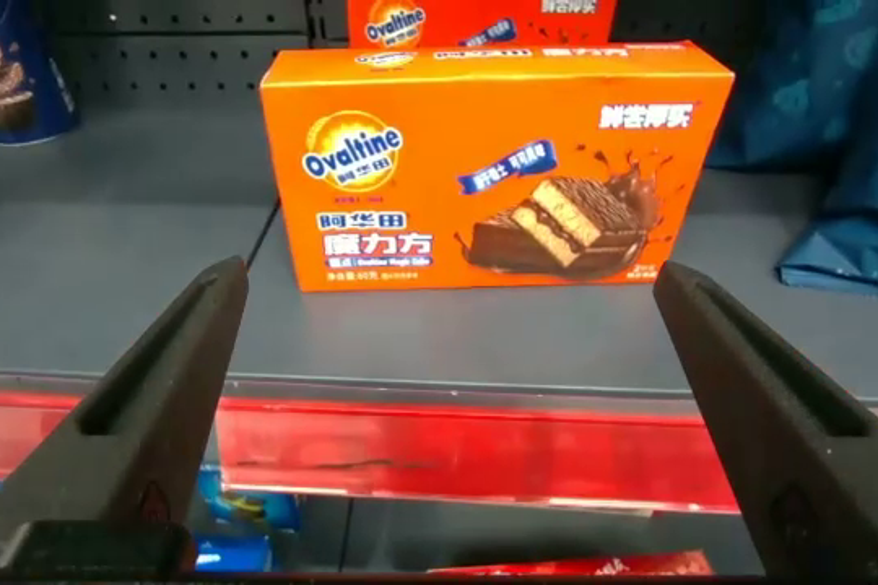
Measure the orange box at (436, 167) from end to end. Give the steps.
Actual size ~ 19.8 cm
Edges: (275, 171), (701, 163)
Apparent size = sqrt((701 - 275)**2 + (171 - 163)**2) = 426 px
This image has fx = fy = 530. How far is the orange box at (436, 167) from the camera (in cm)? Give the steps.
Distance = focal length * actual size / apparent size = 530 * 19.8 / 426 = 24.6 cm
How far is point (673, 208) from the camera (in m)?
0.263
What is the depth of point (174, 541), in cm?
6.1
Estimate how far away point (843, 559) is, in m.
0.068
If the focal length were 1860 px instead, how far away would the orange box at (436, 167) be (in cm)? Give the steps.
Distance = focal length * actual size / apparent size = 1860 * 19.8 / 426 = 86.5 cm
